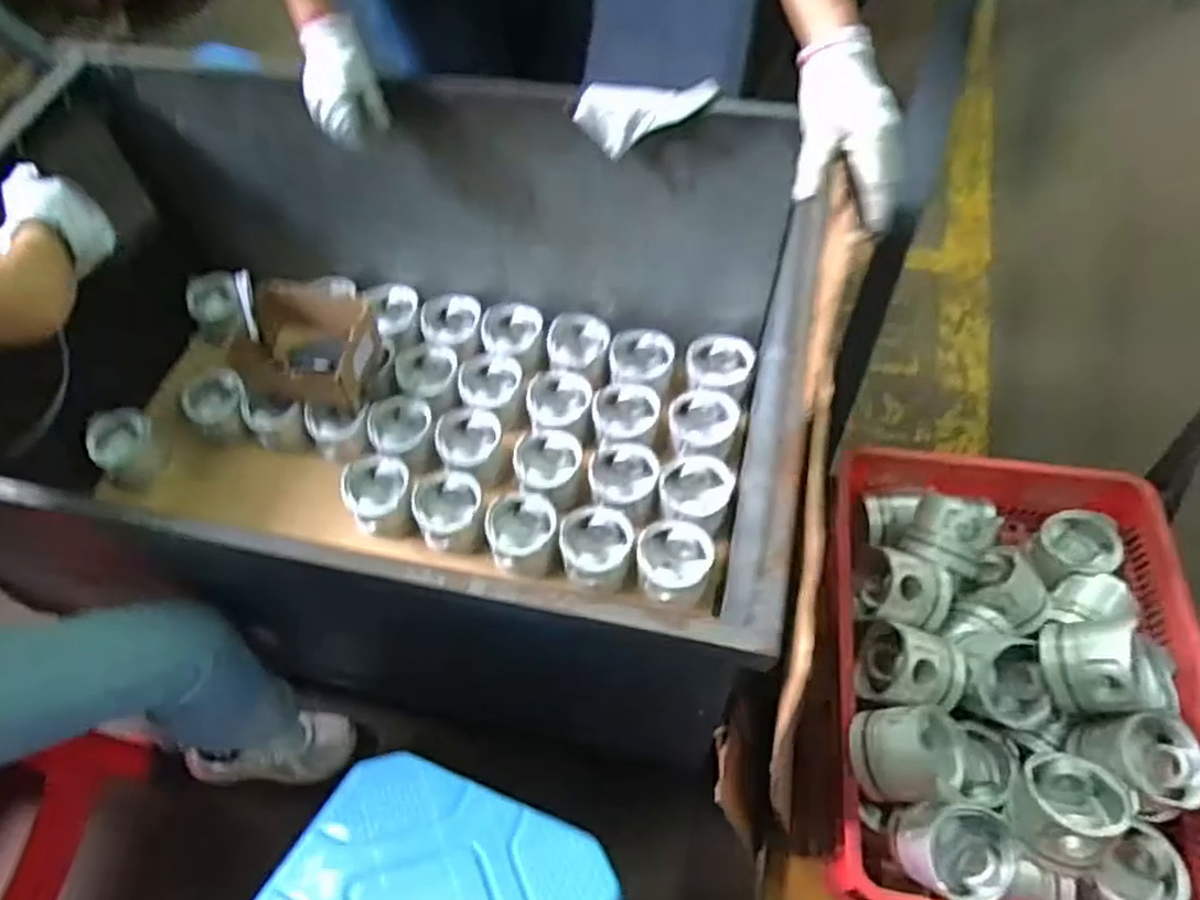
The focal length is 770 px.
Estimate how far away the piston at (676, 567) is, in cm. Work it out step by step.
Edges: (676, 519), (676, 603)
Physical span ≈ 12.3 cm
Span in the image = 603 - 519 = 84 px
Distance from the camera = focal length × physical span / span in the image = 770 × 12.3 / 84 = 112.8 cm
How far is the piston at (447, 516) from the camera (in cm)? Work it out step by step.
Edges: (447, 469), (447, 553)
Physical span ≈ 13.1 cm
Span in the image = 553 - 469 = 84 px
Distance from the camera = focal length × physical span / span in the image = 770 × 13.1 / 84 = 120.1 cm
